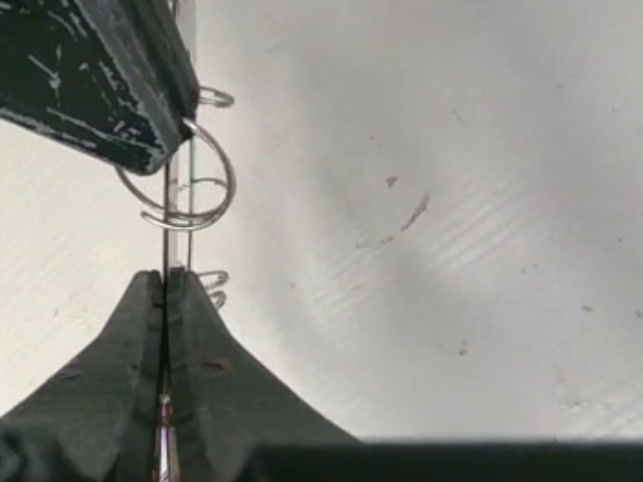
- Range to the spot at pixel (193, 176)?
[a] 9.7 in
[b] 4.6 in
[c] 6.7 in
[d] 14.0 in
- d
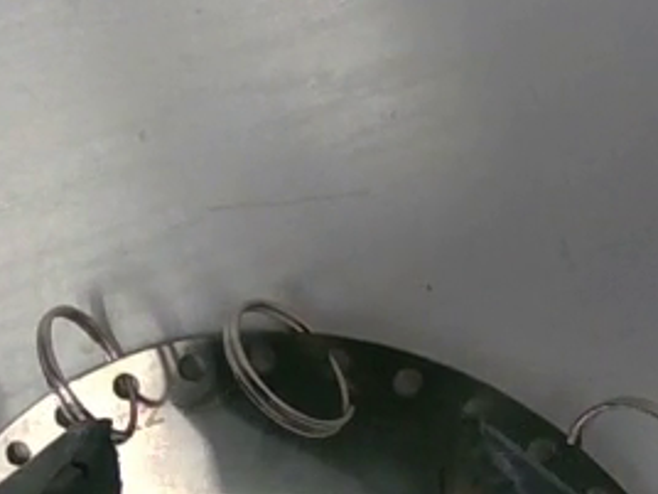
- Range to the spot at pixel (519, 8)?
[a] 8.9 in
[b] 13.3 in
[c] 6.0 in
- c
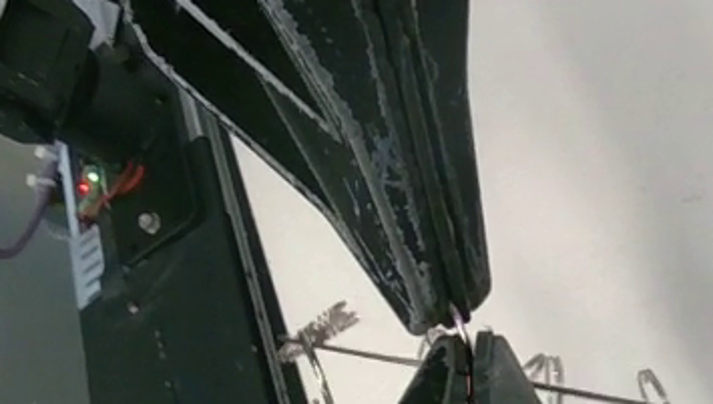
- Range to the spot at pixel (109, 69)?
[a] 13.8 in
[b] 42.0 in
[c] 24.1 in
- c
